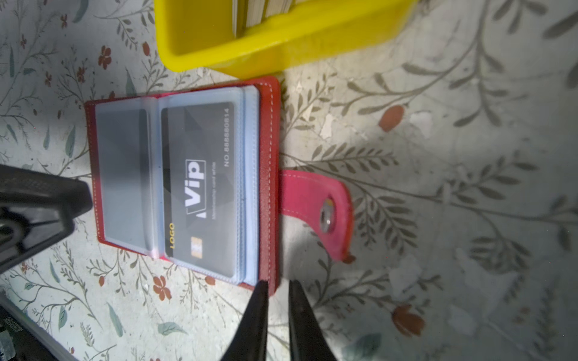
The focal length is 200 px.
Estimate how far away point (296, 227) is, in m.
0.102
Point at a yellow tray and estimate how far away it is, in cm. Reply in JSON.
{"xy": [290, 33], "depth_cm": 5.7}
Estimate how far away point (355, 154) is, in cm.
8.9
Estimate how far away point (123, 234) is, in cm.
14.3
